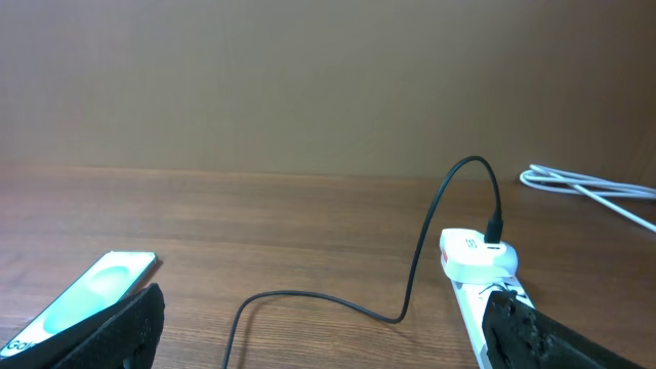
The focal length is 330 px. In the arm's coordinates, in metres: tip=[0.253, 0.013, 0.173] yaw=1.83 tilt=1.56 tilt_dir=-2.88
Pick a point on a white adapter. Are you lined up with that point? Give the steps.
White adapter: at (477, 255)
Going straight down, the gripper lands: below the image
Offset right in the image ≈ 0.152 m
Offset up in the image ≈ 0.202 m
Image right, in the arm's axes = (cos(yaw), sin(yaw)) = (cos(1.83), sin(1.83)) = (-0.256, 0.967)
Image up, in the arm's axes = (-sin(yaw), cos(yaw)) = (-0.967, -0.256)
Move = offset right · image right + offset up · image up = 0.152 · (-0.256, 0.967) + 0.202 · (-0.967, -0.256) = (-0.234, 0.095) m
New position = tip + move = (0.253, 0.013) + (-0.234, 0.095) = (0.019, 0.108) m
Length of the move = √((-0.234)² + 0.095²) = 0.253 m
Lined up (within 0.02 m)? 0.253 ≥ 0.02, so no
